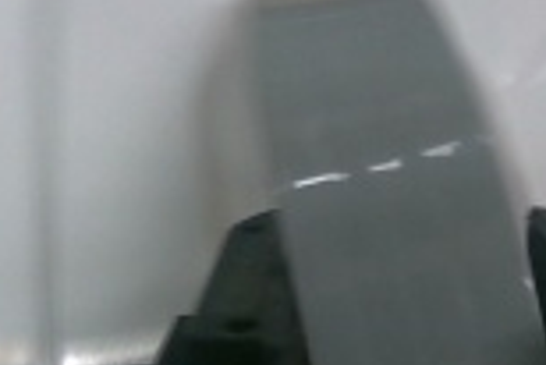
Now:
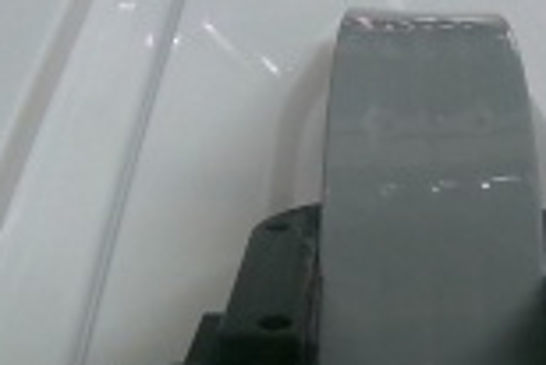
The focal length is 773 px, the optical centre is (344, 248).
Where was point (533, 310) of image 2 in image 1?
moved
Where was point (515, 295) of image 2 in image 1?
moved
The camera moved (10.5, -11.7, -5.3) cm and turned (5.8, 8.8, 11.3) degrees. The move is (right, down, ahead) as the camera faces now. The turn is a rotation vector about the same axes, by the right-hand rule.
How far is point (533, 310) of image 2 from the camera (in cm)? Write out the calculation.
In image 1: it moved, so can't triangulate
Estimated depth ≈ 8.8 cm
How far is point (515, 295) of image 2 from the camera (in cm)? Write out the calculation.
In image 1: it moved, so can't triangulate
Estimated depth ≈ 8.9 cm
